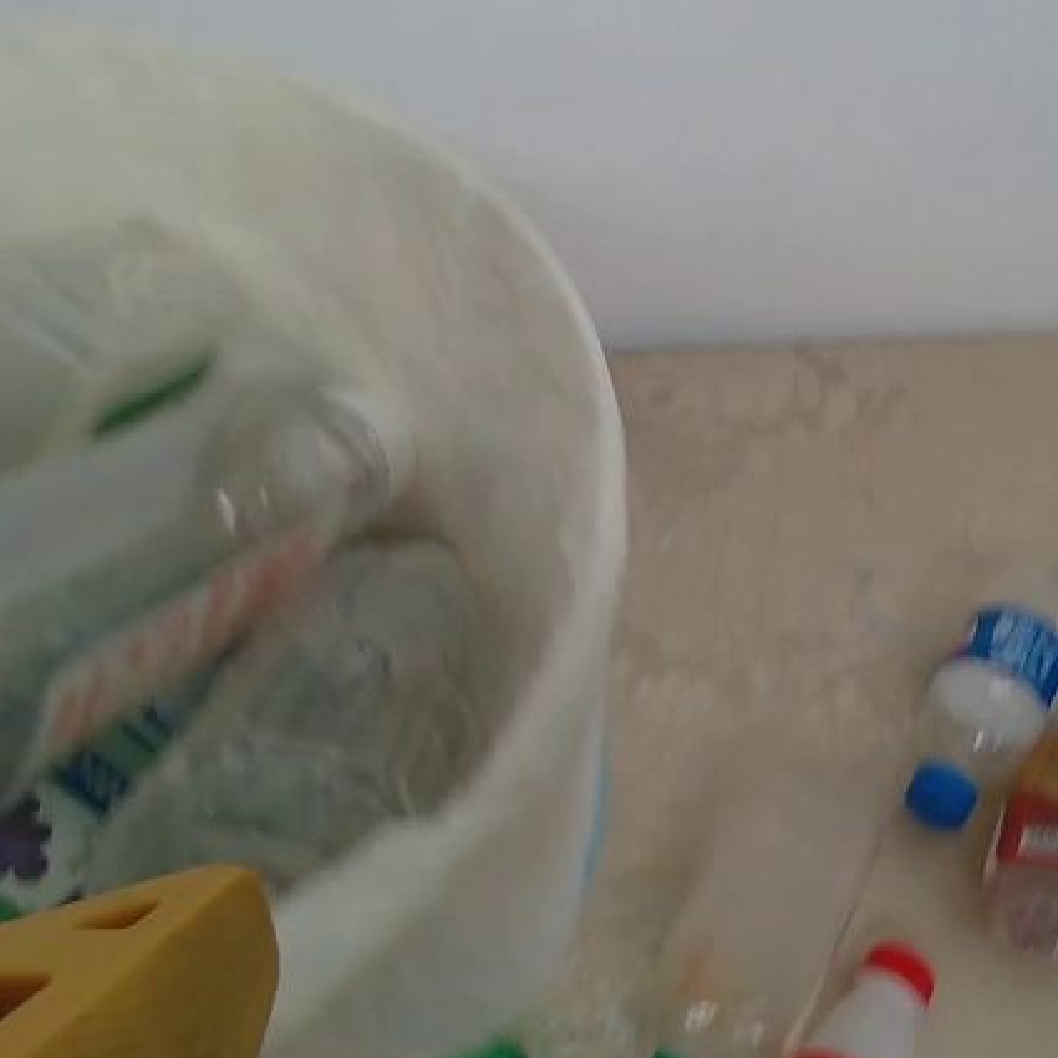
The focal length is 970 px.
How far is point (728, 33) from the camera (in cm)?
50.2
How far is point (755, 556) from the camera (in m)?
0.558
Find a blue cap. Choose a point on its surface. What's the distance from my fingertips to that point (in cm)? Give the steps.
Where the fingertips would meet: pixel (673, 900), depth ≈ 9.4 cm
Blue cap: pixel (942, 795), depth ≈ 44.5 cm
Forward = object depth - fingertip depth = 44.5 - 9.4 = 35.1 cm
Right of the fingertips ≈ 12.7 cm
Down from the fingertips ≈ 8.0 cm
Total distance = √(forward² + right² + down²) = √(35.1² + 12.7² + 8.0²) = 38.2 cm
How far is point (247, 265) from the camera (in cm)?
27.8
